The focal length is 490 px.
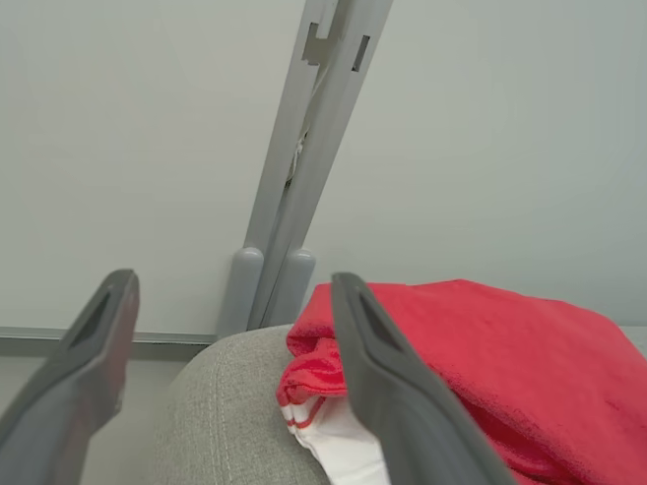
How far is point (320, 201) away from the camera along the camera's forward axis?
1.962 feet

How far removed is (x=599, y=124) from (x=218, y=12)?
18.91 inches

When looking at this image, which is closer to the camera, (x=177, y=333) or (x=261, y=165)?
(x=261, y=165)

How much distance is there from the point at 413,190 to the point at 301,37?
0.785 feet

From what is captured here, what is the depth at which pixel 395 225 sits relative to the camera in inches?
25.75

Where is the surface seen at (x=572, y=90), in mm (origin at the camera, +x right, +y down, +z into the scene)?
(279, -174, 616)

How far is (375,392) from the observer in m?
0.087

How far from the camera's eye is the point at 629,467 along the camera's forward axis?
23.2cm

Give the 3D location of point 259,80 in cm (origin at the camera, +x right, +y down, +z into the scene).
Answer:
(-6.4, -16.6, 49.1)

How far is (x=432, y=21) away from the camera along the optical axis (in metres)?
0.516

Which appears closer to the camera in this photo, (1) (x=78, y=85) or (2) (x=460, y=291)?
(2) (x=460, y=291)

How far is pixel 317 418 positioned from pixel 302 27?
0.374 m

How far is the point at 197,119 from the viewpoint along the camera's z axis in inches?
19.33

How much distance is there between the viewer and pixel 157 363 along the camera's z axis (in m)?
0.690

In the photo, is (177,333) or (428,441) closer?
(428,441)

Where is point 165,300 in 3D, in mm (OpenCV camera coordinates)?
(-206, 78, 613)

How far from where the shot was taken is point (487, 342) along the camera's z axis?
0.259 metres

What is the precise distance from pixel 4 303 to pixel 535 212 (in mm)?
704

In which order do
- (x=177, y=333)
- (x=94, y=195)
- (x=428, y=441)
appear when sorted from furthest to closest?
(x=177, y=333), (x=94, y=195), (x=428, y=441)

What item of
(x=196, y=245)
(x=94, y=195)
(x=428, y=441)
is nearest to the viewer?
(x=428, y=441)

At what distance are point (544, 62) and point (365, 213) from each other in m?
0.250

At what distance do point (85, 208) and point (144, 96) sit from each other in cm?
14.6

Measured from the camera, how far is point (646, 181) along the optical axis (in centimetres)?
73.9
